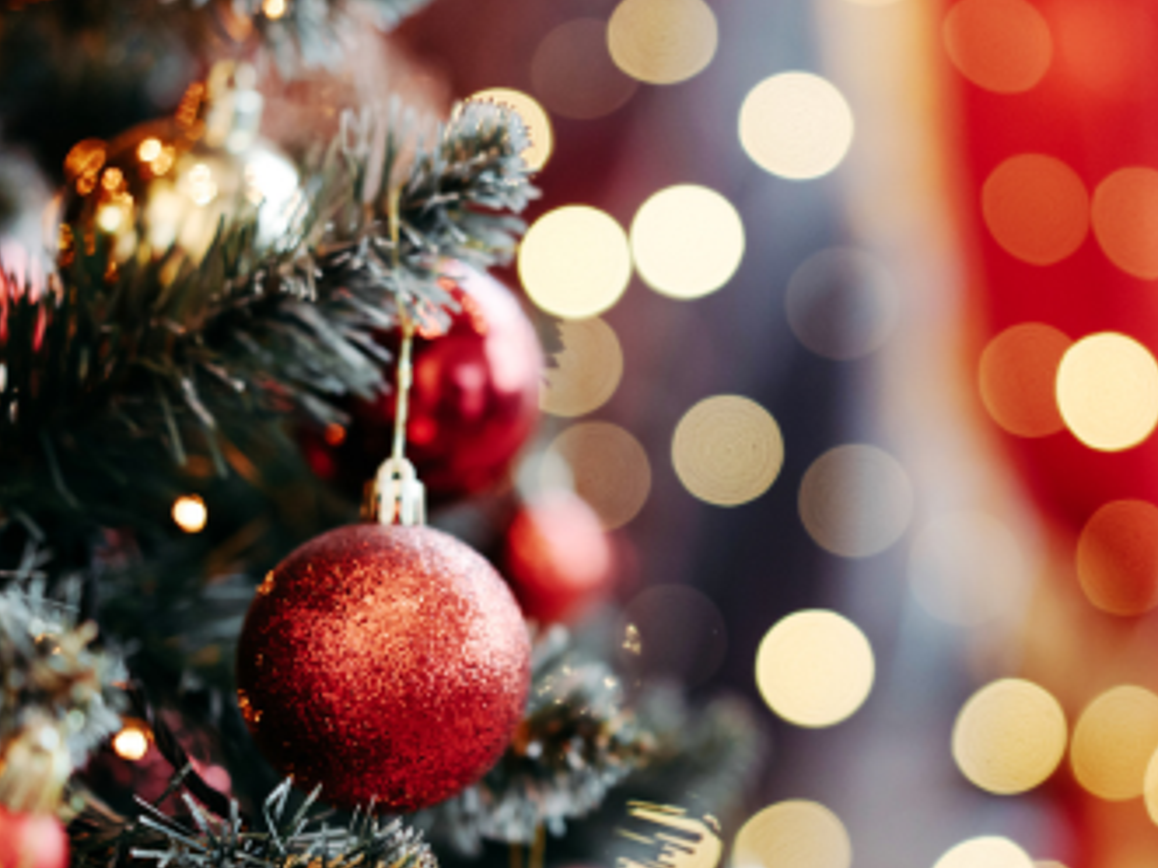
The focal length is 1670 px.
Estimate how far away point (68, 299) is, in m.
0.36
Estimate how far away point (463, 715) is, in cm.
33.9
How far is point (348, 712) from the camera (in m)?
0.34
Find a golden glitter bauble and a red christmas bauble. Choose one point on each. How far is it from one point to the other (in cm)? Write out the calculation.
Golden glitter bauble: at (183, 180), depth ~ 41.8 cm
Red christmas bauble: at (383, 666), depth ~ 33.6 cm
Difference in the image plane ~ 13.1 cm
Depth difference = 41.8 - 33.6 = 8.2 cm
Distance = sqrt(difference in the image plane**2 + depth difference**2) = sqrt(13.1**2 + 8.2**2) = 15.5 cm
